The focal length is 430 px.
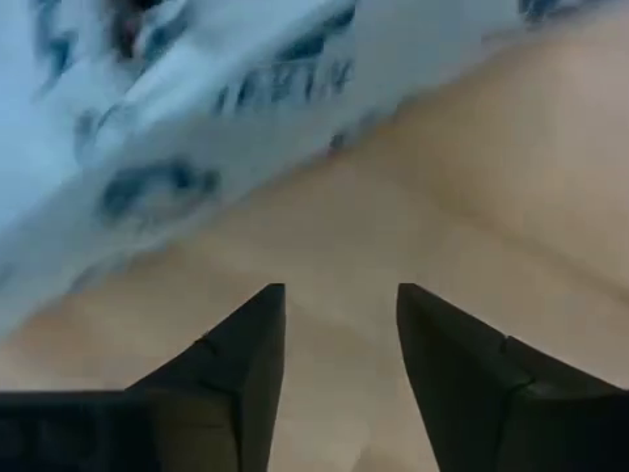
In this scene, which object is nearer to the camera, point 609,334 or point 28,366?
point 609,334

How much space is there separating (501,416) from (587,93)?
3.19 inches

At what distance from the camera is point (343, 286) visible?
125 millimetres

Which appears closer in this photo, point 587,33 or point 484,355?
point 484,355

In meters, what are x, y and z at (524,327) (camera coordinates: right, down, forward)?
(0.056, 0.024, 0.113)

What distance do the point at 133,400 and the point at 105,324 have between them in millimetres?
132

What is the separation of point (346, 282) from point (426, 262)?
0.023 meters

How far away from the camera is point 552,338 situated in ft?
0.366

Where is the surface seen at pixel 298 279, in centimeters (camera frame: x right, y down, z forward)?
(-0.5, 1.3, 12.8)

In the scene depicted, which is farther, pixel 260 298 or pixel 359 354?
pixel 359 354

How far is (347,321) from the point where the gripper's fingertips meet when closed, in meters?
0.018

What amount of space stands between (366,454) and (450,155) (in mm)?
94

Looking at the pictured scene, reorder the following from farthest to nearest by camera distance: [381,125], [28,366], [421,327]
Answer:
1. [28,366]
2. [381,125]
3. [421,327]

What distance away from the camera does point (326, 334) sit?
0.129 meters

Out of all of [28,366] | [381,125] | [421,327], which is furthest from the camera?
[28,366]

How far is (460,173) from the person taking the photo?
4.37 inches

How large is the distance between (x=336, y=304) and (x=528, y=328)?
2.07 inches

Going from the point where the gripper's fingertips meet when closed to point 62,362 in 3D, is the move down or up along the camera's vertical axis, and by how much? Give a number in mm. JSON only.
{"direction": "down", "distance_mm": 29}

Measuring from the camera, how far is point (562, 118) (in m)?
0.103

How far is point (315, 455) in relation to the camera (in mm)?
138

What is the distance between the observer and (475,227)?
0.112 meters

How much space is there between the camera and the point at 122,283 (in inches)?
5.76

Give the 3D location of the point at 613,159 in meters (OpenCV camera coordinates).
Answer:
(0.072, -0.018, 0.101)

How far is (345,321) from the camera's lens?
0.415 feet

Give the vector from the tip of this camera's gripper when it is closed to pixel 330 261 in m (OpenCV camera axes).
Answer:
(-0.005, -0.011, 0.016)

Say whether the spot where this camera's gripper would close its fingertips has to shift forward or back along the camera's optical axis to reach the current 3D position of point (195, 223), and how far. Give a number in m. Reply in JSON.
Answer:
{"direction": "forward", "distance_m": 0.026}
